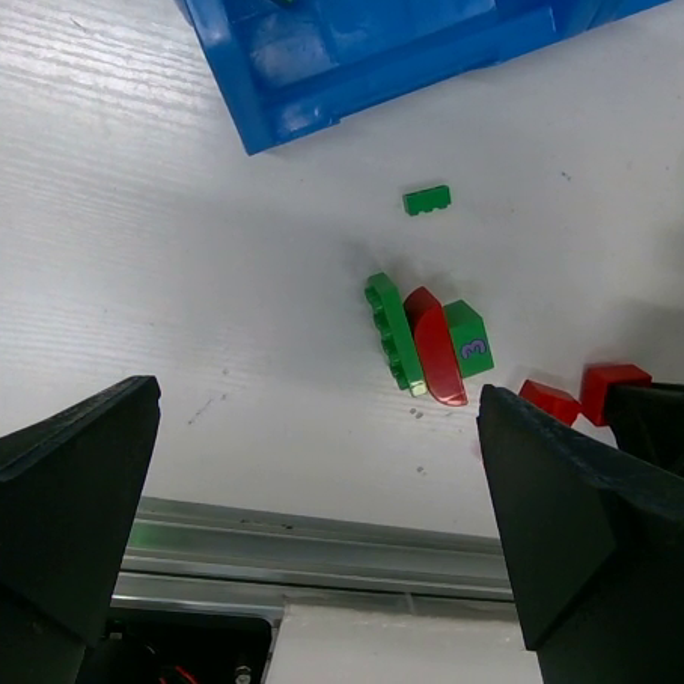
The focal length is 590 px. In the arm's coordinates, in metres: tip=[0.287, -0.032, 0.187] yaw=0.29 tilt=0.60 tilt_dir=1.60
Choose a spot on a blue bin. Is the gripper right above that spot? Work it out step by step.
Blue bin: pixel (371, 32)
Spot straight below the gripper: (273, 259)
Error right in the image ~ 0.049 m
Error up in the image ~ 0.111 m
Image right, in the arm's axes = (cos(yaw), sin(yaw)) = (cos(0.29), sin(0.29)) = (0.958, 0.286)
Image up, in the arm's axes = (-sin(yaw), cos(yaw)) = (-0.286, 0.958)
Move = error right * image right + error up * image up = 0.049 * (0.958, 0.286) + 0.111 * (-0.286, 0.958) = (0.015, 0.120) m
Target = tip + move = (0.287, -0.032) + (0.015, 0.120) = (0.302, 0.088) m
Distance to move = sqrt(0.015**2 + 0.120**2) = 0.121 m
Lined up (within 0.02 m)? 0.121 >= 0.02, so no
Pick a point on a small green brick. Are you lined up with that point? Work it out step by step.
Small green brick: pixel (467, 330)
Spot straight below the gripper: (273, 259)
Error right in the image ~ 0.100 m
Error up in the image ~ -0.034 m
Image right, in the arm's axes = (cos(yaw), sin(yaw)) = (cos(0.29), sin(0.29)) = (0.958, 0.286)
Image up, in the arm's axes = (-sin(yaw), cos(yaw)) = (-0.286, 0.958)
Move = error right * image right + error up * image up = 0.100 * (0.958, 0.286) + (-0.034) * (-0.286, 0.958) = (0.106, -0.004) m
Target = tip + move = (0.287, -0.032) + (0.106, -0.004) = (0.393, -0.036) m
Distance to move = sqrt(0.106**2 + (-0.004)**2) = 0.106 m
Lined up (within 0.02 m)? 0.106 >= 0.02, so no
